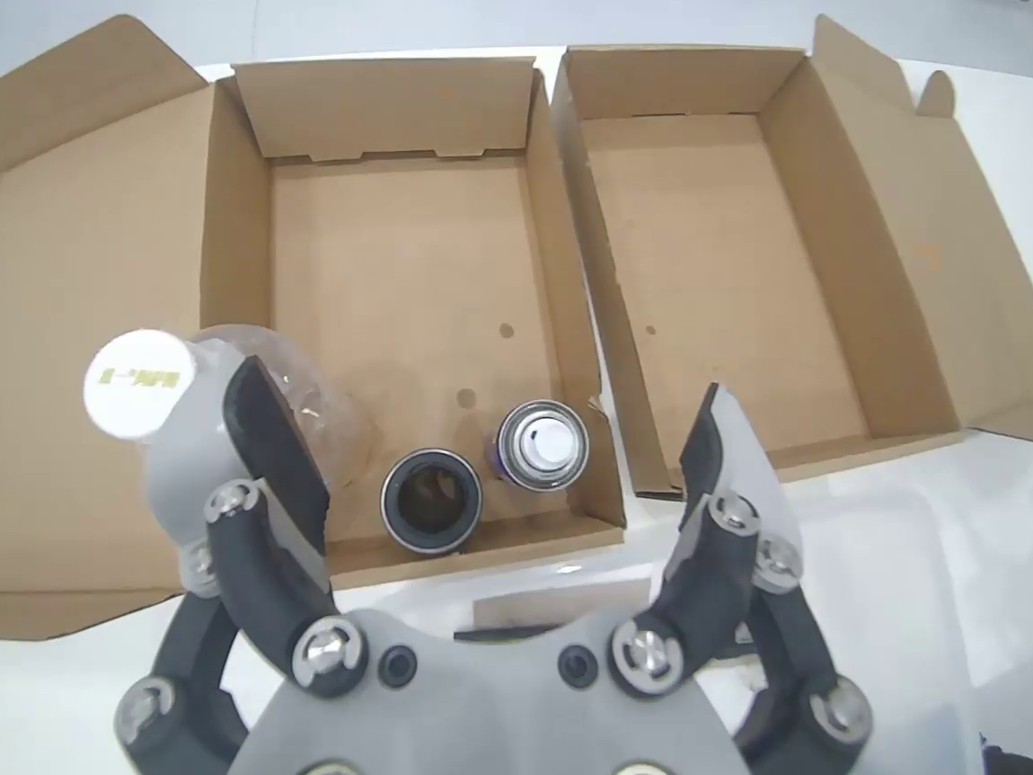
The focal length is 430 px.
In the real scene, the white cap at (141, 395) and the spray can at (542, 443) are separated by 139 mm, point to point.
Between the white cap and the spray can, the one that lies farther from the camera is the spray can.
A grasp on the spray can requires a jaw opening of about 44 mm.
